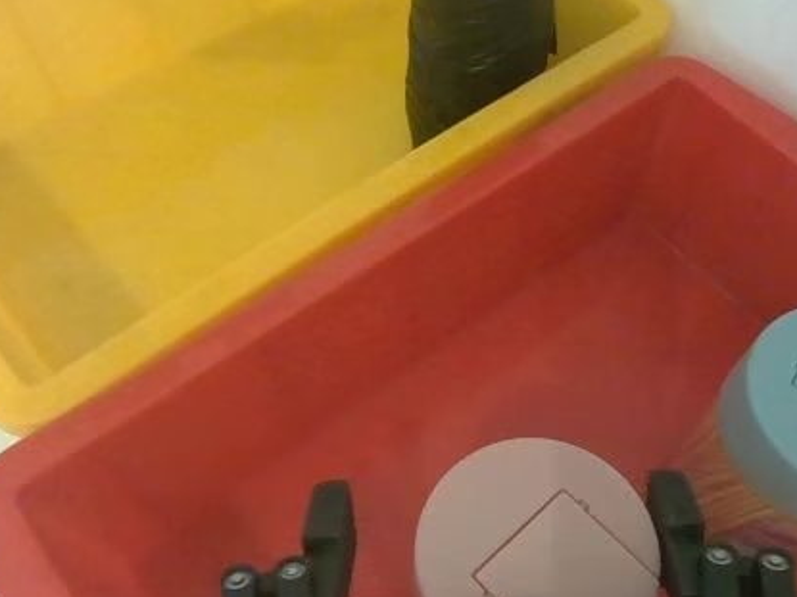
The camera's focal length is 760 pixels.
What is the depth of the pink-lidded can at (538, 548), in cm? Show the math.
Actual size: about 5.0 cm
Opposite edges: (415, 546), (657, 550)
Apparent size = sqrt((657 - 415)^2 + (550 - 546)^2) = 242 px
Distance = focal length * actual size / apparent size = 760 * 5.0 / 242 = 15.7 cm
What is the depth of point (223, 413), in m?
0.20
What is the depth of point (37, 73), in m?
0.29
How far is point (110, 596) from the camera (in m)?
0.18
